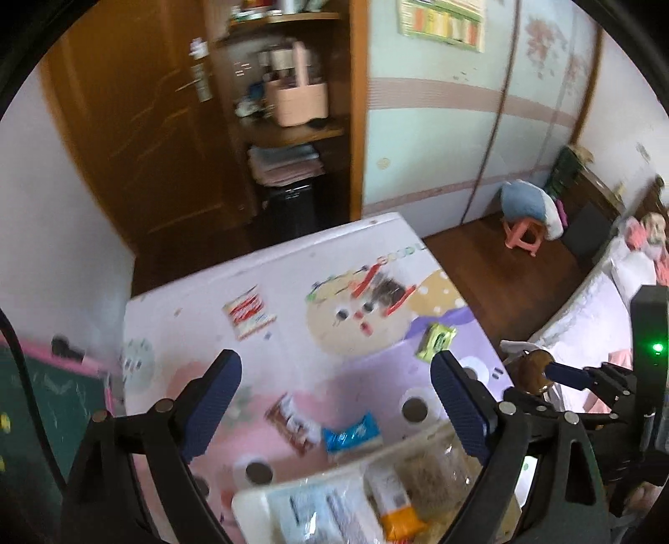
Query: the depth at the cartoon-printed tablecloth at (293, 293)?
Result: Approx. 45.2 centimetres.
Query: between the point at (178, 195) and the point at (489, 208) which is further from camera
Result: The point at (489, 208).
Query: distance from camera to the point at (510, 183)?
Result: Approx. 124.5 centimetres.
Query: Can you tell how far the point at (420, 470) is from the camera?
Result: Approx. 25.0 centimetres.
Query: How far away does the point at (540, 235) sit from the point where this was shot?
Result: Approx. 123.2 centimetres.
